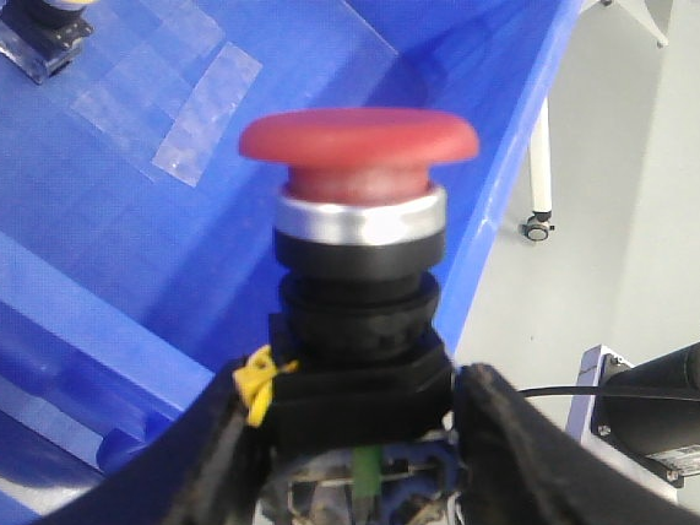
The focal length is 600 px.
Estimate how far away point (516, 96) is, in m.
0.339
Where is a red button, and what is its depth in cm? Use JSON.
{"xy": [348, 156], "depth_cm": 9.3}
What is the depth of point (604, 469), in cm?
8.2
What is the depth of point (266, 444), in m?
0.110
